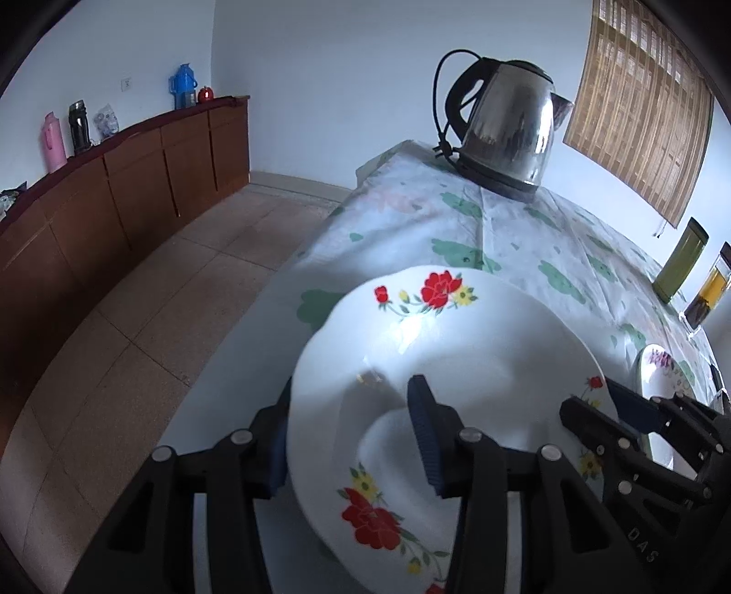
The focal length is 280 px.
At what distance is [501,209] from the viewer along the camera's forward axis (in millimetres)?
332

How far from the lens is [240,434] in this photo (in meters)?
0.078

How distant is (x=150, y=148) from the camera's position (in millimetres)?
1036

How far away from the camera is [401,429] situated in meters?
0.124

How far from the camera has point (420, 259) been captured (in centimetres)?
22.2

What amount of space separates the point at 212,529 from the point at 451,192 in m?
0.398

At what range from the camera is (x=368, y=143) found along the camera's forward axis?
1.592m

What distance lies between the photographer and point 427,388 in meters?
0.107

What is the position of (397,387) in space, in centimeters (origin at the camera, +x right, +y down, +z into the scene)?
(2.0, 3.8, 13.7)

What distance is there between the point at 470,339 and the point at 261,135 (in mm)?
2276

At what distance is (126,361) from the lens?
89.4 cm

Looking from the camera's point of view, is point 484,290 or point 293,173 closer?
point 484,290

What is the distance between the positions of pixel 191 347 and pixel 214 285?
0.370 m

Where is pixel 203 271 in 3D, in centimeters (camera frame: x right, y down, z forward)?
(-82.0, -21.9, 131.5)

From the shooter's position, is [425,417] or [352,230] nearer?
[425,417]

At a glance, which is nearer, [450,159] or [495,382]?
[495,382]

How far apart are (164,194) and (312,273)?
174.9 cm
